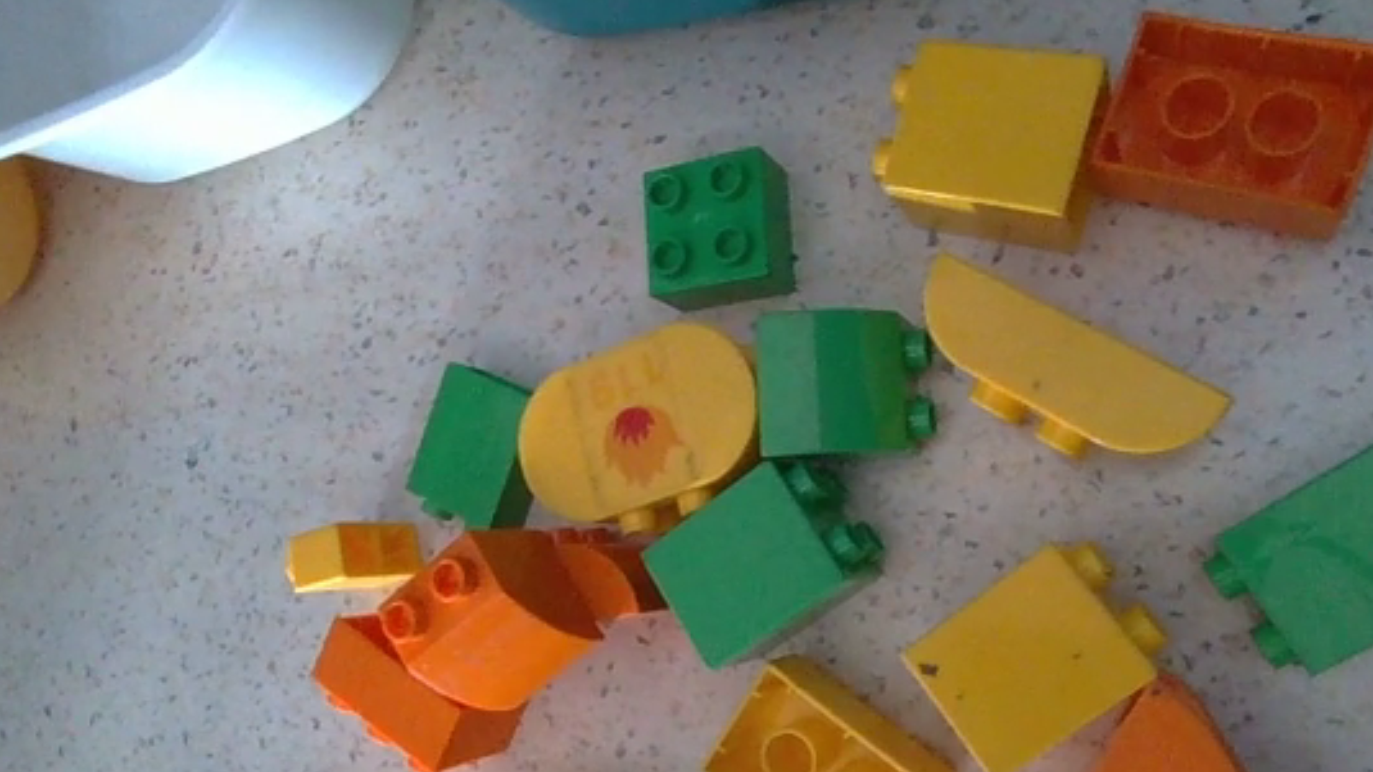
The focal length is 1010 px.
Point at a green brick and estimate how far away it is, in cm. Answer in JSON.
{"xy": [766, 555], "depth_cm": 21.9}
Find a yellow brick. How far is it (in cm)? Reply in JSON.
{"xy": [981, 157], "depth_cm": 20.3}
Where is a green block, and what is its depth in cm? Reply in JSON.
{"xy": [1369, 547], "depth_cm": 18.6}
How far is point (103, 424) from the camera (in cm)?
35.7
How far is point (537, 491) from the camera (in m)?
0.243
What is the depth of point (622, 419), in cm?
23.4
